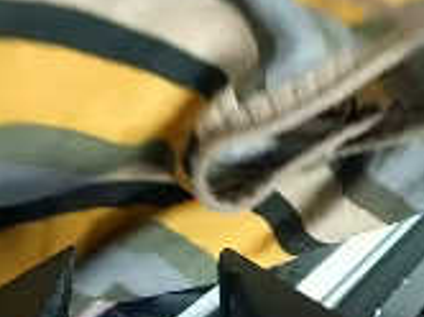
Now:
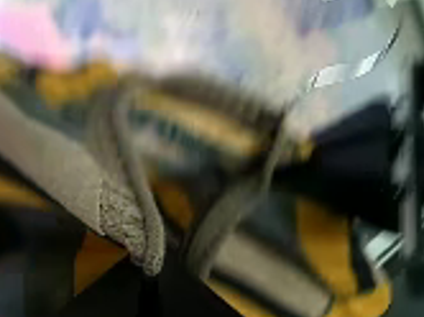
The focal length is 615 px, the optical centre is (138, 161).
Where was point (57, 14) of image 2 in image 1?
out of view
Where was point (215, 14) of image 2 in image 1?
out of view
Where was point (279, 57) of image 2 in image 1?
out of view
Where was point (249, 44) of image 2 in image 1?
out of view
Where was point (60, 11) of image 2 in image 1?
out of view
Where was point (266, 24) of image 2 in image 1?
out of view
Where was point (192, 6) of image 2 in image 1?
out of view
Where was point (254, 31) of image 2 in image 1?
out of view
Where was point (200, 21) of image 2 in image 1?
out of view
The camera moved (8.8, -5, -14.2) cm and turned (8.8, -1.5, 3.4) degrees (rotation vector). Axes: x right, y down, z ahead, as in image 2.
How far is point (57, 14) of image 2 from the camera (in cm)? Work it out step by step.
Same point in image 1: out of view, so can't triangulate
Depth ≈ 54.0 cm
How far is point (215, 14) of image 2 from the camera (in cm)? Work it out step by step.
Same point in image 1: out of view, so can't triangulate
Depth ≈ 68.4 cm
